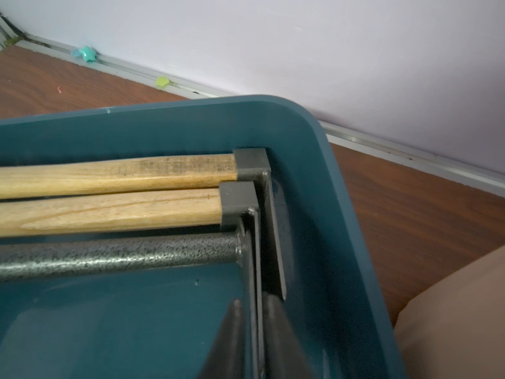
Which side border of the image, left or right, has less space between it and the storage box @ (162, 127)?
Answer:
left
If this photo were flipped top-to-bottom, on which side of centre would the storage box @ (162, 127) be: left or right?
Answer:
left
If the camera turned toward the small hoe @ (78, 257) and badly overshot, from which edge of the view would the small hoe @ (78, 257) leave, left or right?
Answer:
right
